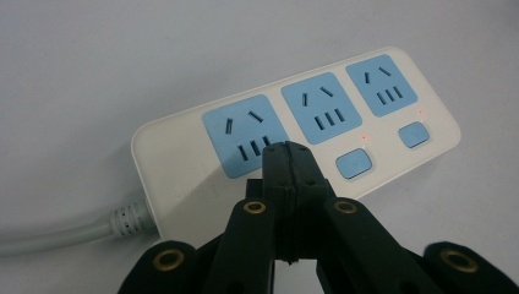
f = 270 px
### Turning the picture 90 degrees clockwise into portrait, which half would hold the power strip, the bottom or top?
bottom

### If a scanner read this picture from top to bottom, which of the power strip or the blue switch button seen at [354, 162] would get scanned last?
the blue switch button

